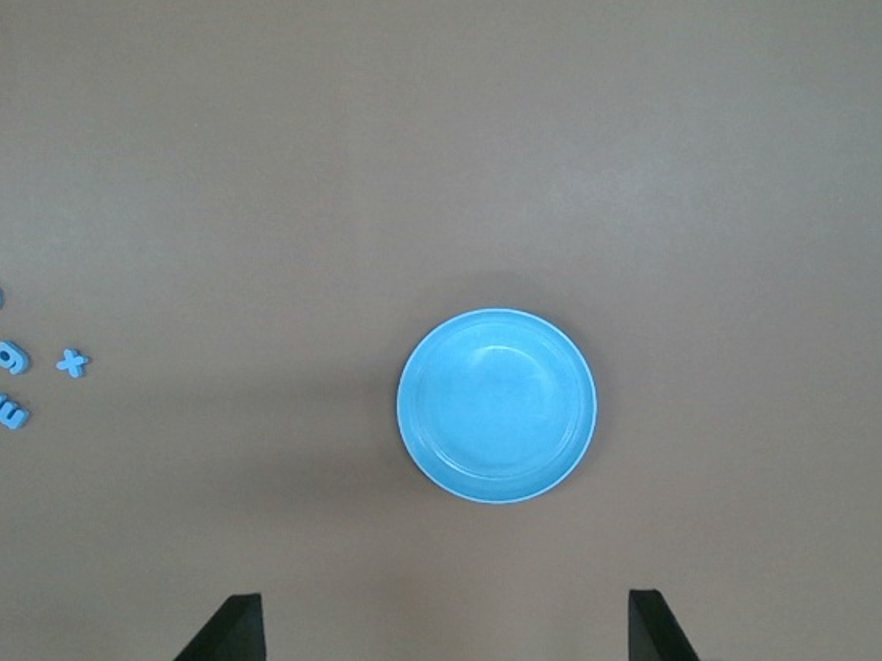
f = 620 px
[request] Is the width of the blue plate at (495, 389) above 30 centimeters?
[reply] no
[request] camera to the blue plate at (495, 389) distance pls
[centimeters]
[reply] about 62.7 centimeters
